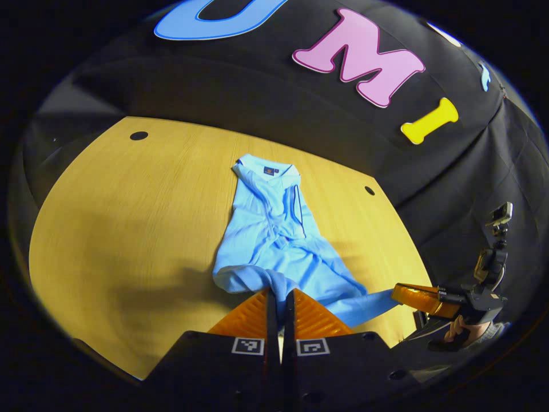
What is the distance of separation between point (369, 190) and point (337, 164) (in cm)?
17.2

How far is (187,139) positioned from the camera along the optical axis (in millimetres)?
451

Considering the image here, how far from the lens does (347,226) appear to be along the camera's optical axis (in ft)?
1.417

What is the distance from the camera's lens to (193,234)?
0.267m

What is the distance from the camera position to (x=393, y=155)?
60.1 centimetres

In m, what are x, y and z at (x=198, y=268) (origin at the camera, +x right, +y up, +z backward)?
(-0.110, -0.101, -0.233)

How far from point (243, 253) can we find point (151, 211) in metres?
0.180

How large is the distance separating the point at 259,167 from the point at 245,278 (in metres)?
0.387

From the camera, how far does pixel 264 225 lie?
12.10 inches

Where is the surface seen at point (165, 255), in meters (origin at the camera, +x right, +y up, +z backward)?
(-0.160, -0.081, -0.225)

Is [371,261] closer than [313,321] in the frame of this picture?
No

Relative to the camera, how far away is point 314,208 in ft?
1.443

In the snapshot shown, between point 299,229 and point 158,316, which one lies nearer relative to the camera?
point 158,316

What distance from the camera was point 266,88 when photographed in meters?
0.398

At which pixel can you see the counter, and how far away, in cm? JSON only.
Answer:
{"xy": [135, 229], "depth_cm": 22.9}

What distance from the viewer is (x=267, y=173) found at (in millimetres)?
475

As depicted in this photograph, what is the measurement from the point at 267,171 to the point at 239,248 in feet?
0.903

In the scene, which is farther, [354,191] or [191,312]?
[354,191]
